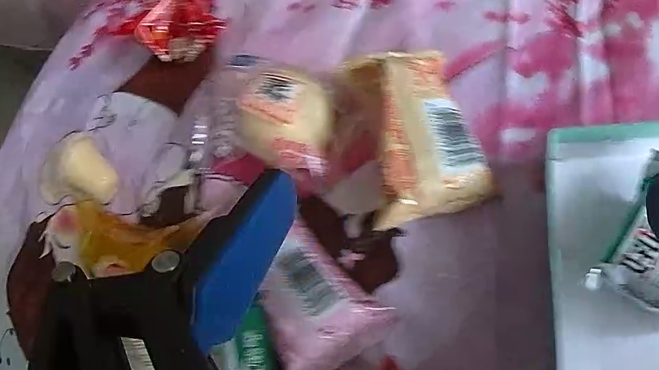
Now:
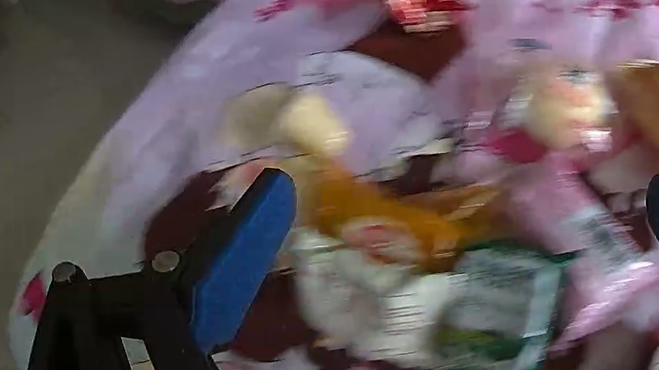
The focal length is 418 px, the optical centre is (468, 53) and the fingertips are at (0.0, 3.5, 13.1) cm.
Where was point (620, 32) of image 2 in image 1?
[378, 21]
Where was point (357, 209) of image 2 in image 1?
[101, 249]
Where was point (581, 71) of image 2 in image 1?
[285, 83]
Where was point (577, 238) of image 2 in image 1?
[269, 276]
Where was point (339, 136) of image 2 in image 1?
[106, 178]
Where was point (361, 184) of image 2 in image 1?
[124, 223]
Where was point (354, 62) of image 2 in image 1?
[123, 101]
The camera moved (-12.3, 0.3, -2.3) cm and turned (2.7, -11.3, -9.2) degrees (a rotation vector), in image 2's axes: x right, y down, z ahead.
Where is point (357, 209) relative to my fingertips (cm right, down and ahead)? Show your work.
Match in image 1: (101, 249)
Lens distortion: too large to triangulate
Estimated depth ≈ 19.2 cm
Right of the camera ≈ -5.5 cm
Down from the camera ≈ 7.7 cm
From the fingertips = (right, down, depth) - fingertips = (-5.5, 7.7, 19.2) - (0.0, 3.5, 13.1) = (-5.5, 4.2, 6.1) cm
Between the fingers? no
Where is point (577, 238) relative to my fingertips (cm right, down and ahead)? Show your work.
Match in image 1: (269, 276)
Lens distortion: too large to triangulate
Estimated depth ≈ 18.2 cm
Right of the camera ≈ 5.2 cm
Down from the camera ≈ 8.9 cm
From the fingertips = (right, down, depth) - fingertips = (5.2, 8.9, 18.2) - (0.0, 3.5, 13.1) = (5.2, 5.4, 5.1) cm
Between the fingers? no
